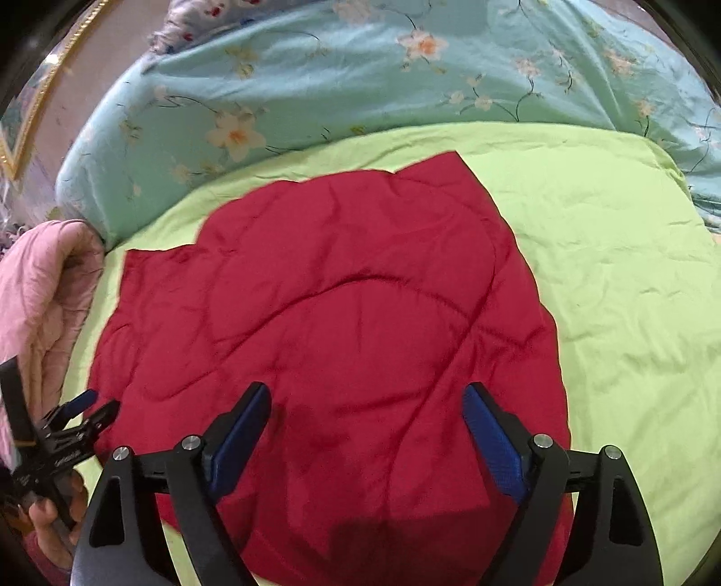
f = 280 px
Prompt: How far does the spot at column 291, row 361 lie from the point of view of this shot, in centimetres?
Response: Close to 13.2 cm.

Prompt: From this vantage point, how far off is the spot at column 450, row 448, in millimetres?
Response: About 97 mm from the camera.

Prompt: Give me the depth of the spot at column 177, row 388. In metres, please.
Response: 0.142 m.

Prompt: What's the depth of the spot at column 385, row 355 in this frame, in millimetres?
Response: The spot at column 385, row 355 sits about 123 mm away.

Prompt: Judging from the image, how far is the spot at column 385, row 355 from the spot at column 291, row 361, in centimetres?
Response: Close to 4.7 cm.

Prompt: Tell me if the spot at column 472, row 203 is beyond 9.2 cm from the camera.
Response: yes

